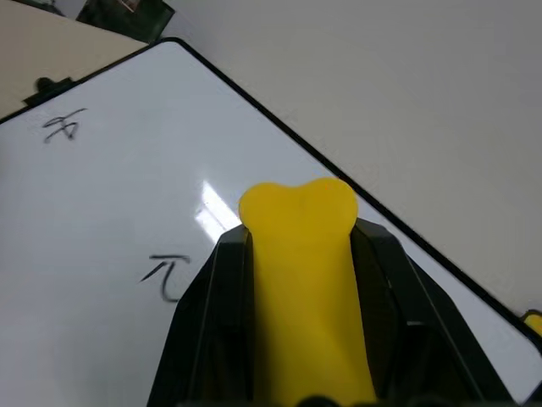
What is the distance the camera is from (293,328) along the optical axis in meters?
0.083

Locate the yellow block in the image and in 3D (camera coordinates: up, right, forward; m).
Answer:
(301,281), at (-0.020, 0.009, 0.087)

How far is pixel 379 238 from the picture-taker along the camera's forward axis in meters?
0.083

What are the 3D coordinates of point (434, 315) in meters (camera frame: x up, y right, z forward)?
(-0.021, 0.032, 0.063)

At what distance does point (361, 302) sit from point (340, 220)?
0.072 feet

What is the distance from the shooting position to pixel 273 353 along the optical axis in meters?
0.082

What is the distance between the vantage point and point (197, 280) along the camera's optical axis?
7.3cm

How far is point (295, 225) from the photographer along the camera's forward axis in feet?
0.300

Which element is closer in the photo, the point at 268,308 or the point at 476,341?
the point at 476,341

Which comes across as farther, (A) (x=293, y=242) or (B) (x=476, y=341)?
(A) (x=293, y=242)

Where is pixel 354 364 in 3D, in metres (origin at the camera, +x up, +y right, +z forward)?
(-0.039, 0.021, 0.080)

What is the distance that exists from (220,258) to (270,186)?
0.102ft

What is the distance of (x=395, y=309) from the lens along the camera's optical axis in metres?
0.064

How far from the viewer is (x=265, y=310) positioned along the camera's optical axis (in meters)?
0.085

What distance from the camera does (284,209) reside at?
94mm
